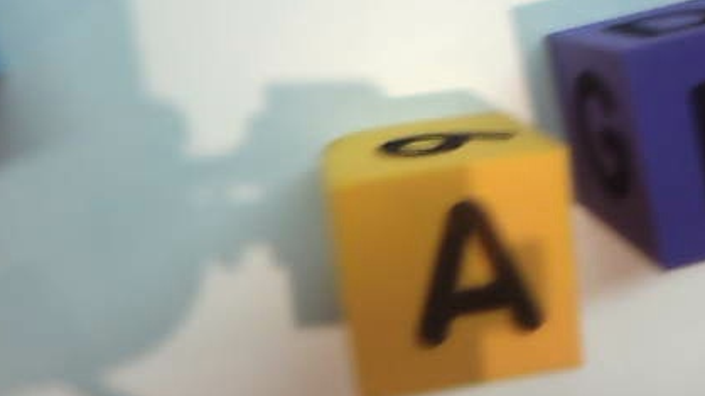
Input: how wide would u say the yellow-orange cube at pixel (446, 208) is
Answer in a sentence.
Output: That'd be about 4.8 cm.
